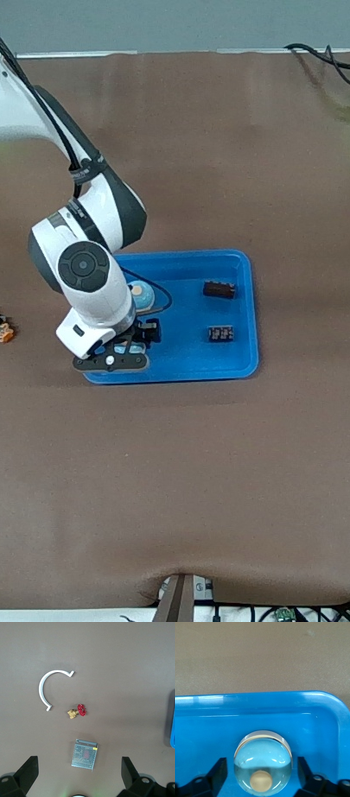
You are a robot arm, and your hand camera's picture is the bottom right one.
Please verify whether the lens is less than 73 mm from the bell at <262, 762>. No
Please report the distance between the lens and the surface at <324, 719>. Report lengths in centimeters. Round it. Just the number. 14
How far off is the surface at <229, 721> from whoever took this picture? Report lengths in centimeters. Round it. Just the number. 17
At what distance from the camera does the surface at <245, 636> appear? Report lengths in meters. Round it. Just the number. 0.16
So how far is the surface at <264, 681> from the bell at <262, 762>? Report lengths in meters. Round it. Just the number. 0.09
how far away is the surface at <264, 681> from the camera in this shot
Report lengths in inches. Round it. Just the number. 6
